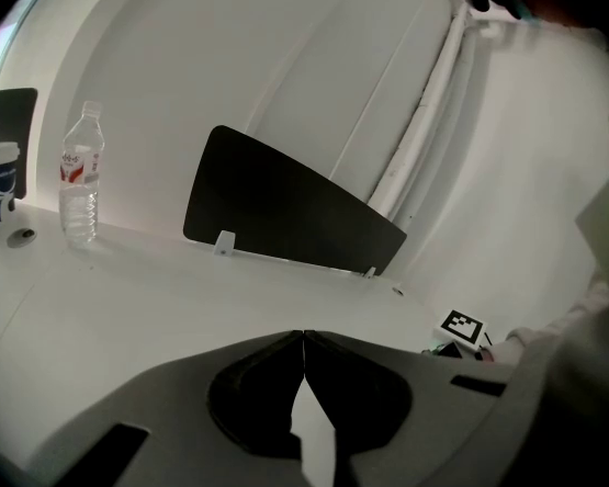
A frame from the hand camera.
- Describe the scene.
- A gripper with black fingers points at a white desk with a dark divider panel along its back edge. A clear plastic bottle with a red and white label stands on the left, next to part of a cup. On the right, there is a black and white square marker near someone's arm, with pale walls behind.
- Tell me how far into the scene point (x=392, y=192) sits, measured from the camera. Roughly is fine.
- 62cm
- Can you tell how far point (x=160, y=299) is from the camera? Roughly is fine.
- 19cm
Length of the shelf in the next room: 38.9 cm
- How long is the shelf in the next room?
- 38.9 cm
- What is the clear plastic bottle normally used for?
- Holding drinking water
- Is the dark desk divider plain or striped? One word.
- Plain
- Point (x=243, y=217) or point (x=201, y=348), farther from camera?
- point (x=243, y=217)
